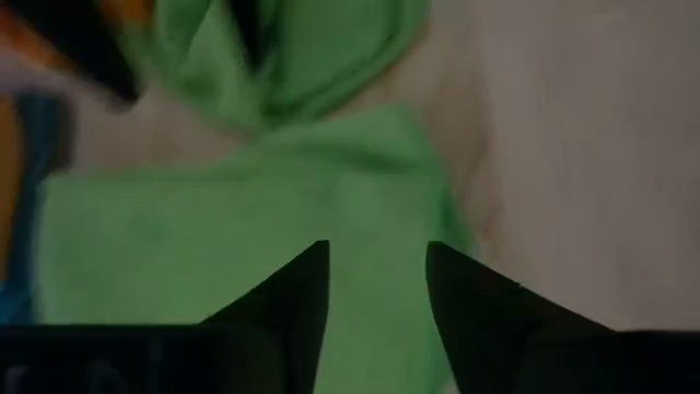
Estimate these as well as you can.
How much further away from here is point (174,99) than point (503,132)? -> 0.034 metres
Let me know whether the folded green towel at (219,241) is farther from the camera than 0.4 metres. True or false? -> False
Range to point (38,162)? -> 0.195 metres
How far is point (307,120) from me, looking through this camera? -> 0.183 metres
